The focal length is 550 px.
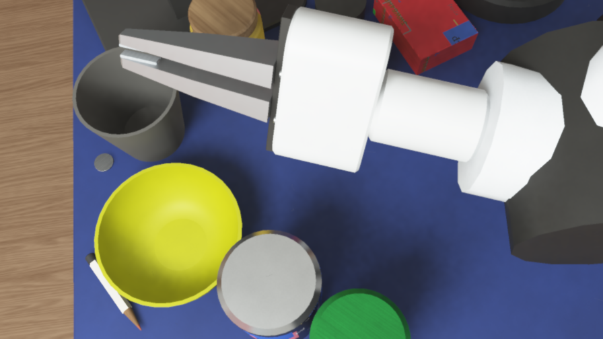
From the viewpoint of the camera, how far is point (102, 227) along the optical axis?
0.474 m

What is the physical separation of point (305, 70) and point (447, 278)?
26.2 centimetres

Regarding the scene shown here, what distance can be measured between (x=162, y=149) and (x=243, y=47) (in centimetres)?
20.7

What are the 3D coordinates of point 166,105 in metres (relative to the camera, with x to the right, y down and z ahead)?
(-0.135, -0.064, 0.555)

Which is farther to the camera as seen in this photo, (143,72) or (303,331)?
(303,331)

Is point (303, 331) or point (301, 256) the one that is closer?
point (301, 256)

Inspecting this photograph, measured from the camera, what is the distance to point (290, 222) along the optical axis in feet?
1.687

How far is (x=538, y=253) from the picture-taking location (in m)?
0.342

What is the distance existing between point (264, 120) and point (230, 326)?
0.214 metres

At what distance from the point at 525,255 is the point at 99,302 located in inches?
14.13

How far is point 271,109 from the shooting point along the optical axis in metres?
0.357

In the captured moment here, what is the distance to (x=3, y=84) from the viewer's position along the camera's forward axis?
63.53 inches

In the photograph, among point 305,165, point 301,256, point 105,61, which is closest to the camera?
point 301,256

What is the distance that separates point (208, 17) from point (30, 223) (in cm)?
120.2

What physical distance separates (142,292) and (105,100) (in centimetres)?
18.3

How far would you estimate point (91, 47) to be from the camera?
59.5 cm

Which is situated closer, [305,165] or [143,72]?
[143,72]

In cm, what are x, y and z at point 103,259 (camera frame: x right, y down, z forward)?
(-16.6, 7.6, 46.4)

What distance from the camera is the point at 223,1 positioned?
0.472 m

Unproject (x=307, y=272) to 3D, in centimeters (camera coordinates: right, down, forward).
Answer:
(0.4, 7.2, 38.6)

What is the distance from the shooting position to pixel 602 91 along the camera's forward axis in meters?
0.292

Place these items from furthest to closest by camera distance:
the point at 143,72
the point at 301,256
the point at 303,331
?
the point at 303,331 → the point at 301,256 → the point at 143,72

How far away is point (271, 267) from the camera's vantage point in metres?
0.388
